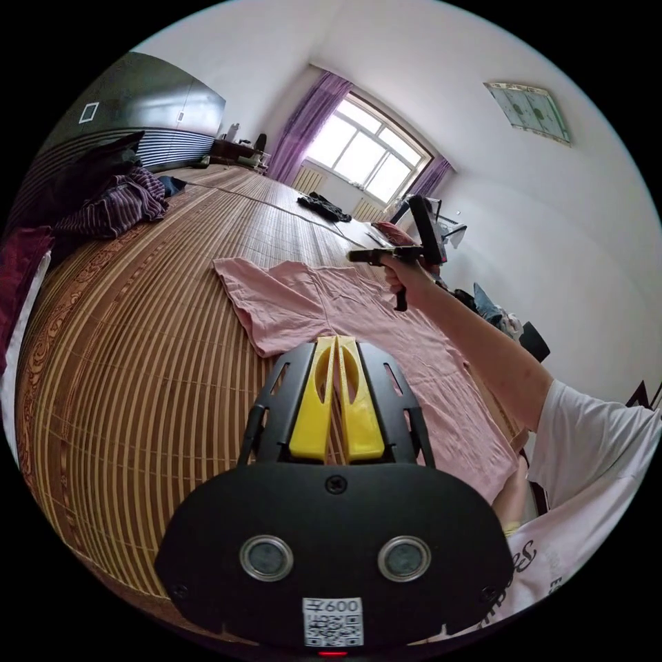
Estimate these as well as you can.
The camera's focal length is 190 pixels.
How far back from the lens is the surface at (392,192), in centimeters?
Approximately 522.8 cm.
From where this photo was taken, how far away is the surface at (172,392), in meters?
Roughly 0.227 m.
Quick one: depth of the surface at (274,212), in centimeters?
93.5 cm from the camera.
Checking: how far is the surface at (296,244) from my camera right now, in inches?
Depth: 30.6 in.
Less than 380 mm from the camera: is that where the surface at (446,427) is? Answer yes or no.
no
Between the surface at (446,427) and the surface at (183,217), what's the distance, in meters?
Roughly 1.149 m.
